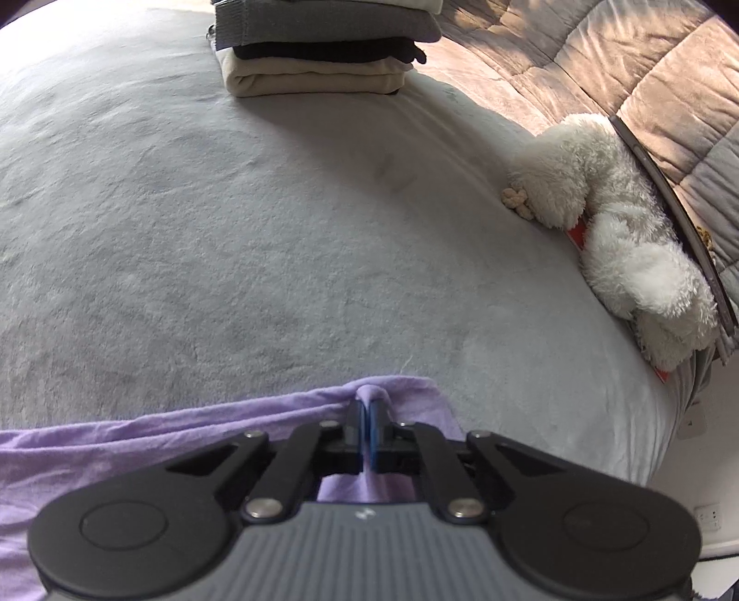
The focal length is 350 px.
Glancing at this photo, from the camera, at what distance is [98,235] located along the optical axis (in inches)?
6.23

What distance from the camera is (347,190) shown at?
0.228 m

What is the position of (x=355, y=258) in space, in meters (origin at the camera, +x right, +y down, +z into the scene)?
(-0.005, -0.040, 0.205)

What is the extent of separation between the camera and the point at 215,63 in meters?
0.260

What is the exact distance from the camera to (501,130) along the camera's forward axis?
341 millimetres

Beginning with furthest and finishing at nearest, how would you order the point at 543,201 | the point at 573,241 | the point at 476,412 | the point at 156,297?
1. the point at 573,241
2. the point at 543,201
3. the point at 476,412
4. the point at 156,297

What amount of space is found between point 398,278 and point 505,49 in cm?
51.9

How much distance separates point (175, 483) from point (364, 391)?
3.95 inches

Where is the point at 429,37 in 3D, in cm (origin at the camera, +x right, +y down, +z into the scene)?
(6.4, -28.0, 24.5)

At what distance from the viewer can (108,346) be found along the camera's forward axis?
0.138 metres

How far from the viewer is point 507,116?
0.363 meters

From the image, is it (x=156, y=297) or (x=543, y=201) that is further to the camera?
(x=543, y=201)

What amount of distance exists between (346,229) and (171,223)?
0.109 m

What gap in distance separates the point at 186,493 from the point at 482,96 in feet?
1.623

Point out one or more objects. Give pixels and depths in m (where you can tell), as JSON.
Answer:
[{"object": "lilac garment", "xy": [138, 443], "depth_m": 0.112}, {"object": "white plush toy", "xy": [623, 231], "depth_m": 0.254}, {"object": "quilted blanket", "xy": [600, 59]}]

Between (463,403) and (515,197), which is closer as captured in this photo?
(463,403)

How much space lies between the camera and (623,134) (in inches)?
9.30

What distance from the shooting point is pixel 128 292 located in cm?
15.3
